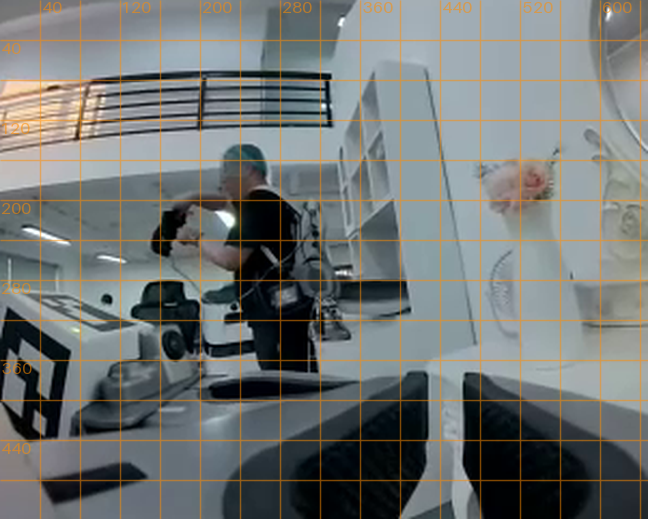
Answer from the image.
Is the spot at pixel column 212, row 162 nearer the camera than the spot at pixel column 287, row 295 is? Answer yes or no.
no
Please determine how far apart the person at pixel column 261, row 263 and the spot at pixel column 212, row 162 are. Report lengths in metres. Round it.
2.7 metres
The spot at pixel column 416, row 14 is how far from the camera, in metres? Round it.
1.3 metres
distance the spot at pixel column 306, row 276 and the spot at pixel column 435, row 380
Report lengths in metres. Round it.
0.8 metres
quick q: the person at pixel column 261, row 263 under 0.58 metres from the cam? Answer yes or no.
no
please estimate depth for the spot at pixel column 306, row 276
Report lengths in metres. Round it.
1.3 metres
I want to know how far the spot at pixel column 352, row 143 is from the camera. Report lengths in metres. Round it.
1.8 metres
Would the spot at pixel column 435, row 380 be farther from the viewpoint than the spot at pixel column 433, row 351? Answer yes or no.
no
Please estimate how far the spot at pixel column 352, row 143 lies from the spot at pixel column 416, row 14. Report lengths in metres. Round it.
0.8 metres
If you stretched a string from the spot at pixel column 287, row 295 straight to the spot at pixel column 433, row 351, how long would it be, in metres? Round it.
0.6 metres
